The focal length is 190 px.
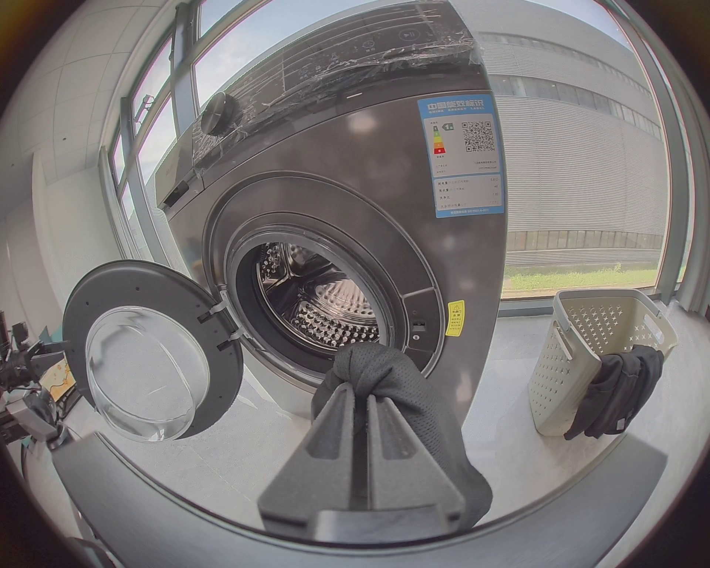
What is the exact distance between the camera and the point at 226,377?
1.200 feet

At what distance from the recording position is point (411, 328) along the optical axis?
0.828 feet

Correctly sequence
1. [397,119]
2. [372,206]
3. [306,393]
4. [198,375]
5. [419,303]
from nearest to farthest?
1. [397,119]
2. [372,206]
3. [419,303]
4. [198,375]
5. [306,393]

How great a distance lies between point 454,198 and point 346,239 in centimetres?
12.3

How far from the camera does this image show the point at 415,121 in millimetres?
133

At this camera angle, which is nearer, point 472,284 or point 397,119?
point 397,119

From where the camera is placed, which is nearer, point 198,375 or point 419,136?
point 419,136

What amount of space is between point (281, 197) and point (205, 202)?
16.0 centimetres

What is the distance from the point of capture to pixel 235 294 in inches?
13.54

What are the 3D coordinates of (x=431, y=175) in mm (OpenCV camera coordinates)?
(68, -98, 153)

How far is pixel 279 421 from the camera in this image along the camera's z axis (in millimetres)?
602

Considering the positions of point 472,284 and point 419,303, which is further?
point 419,303

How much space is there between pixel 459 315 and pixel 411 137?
19.7 cm

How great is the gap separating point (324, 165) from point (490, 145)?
0.159 meters

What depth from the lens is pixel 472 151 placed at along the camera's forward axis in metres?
0.131

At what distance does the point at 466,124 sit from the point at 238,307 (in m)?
0.455

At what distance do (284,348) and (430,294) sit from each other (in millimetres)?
363

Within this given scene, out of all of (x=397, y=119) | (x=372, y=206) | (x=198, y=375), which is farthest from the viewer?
(x=198, y=375)

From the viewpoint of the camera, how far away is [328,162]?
0.174 meters

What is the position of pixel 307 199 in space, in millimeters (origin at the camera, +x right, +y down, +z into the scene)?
(-57, -96, 207)

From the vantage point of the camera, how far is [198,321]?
325 millimetres

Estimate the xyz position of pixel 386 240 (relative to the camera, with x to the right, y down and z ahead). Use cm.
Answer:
(3.2, -4.6, 20.3)

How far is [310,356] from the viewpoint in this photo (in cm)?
43.9
